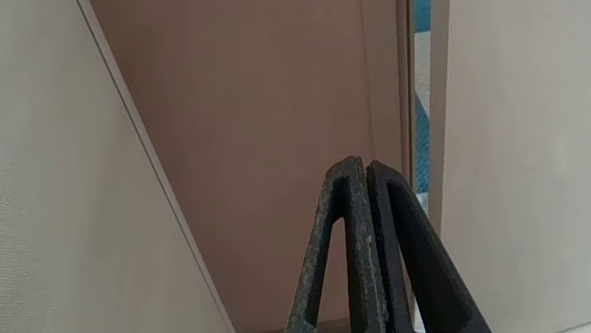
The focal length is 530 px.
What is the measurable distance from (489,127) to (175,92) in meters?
0.347

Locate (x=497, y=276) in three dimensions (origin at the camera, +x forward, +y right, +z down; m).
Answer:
(0.727, 0.284, 0.154)

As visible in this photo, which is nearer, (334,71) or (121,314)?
(121,314)

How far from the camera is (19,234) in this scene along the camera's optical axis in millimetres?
281

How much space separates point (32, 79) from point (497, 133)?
0.438 metres

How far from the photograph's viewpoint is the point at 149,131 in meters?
0.639

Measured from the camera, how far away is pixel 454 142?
1.823 ft

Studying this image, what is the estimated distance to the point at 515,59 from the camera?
1.649ft

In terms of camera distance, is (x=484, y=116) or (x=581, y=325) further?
(x=581, y=325)

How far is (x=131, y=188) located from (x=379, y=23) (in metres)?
0.310

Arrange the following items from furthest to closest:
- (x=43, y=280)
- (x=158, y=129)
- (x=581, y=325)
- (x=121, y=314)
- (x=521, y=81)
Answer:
(x=581, y=325), (x=158, y=129), (x=521, y=81), (x=121, y=314), (x=43, y=280)

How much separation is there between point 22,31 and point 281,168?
16.20 inches

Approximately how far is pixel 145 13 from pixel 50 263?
322mm

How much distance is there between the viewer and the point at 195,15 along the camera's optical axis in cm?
56.0

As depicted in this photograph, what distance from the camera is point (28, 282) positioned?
0.281 m

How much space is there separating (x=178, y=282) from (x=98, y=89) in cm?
21.0

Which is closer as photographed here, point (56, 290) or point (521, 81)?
point (56, 290)

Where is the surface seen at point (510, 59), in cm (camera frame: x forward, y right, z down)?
(50.2, 20.5, -10.2)

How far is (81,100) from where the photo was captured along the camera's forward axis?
39.9 centimetres

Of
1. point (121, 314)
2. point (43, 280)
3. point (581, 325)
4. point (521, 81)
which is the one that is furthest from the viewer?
point (581, 325)

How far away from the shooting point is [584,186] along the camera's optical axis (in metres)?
0.636

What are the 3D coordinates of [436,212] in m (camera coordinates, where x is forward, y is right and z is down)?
(0.628, 0.169, 0.054)

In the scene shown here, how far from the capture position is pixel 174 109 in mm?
625
